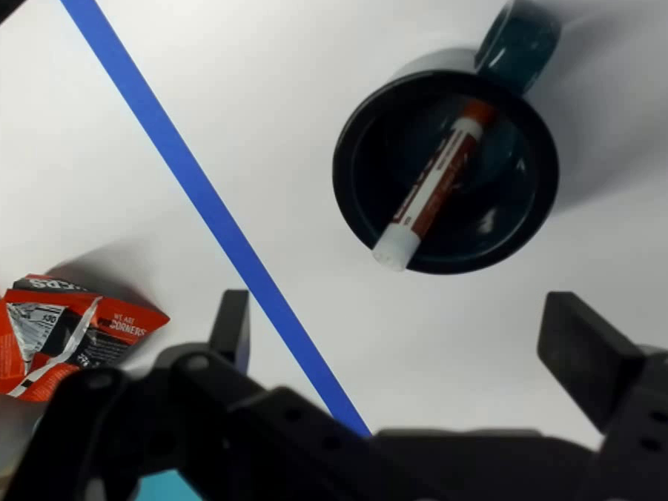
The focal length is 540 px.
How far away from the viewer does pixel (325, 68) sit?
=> 346 millimetres
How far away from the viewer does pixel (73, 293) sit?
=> 425 millimetres
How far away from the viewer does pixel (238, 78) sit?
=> 360 millimetres
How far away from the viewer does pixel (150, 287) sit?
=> 464 millimetres
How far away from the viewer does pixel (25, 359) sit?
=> 417 millimetres
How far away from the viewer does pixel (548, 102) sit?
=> 330 millimetres
